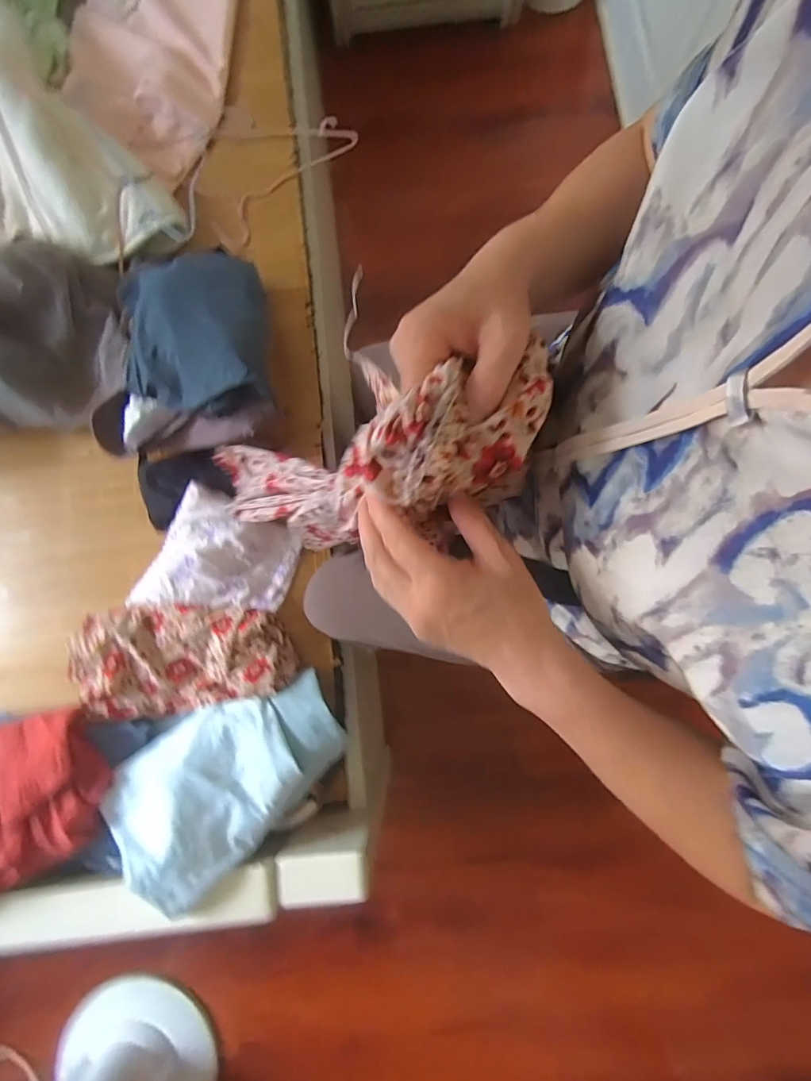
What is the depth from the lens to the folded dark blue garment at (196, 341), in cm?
61.8
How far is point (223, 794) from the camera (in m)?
0.51
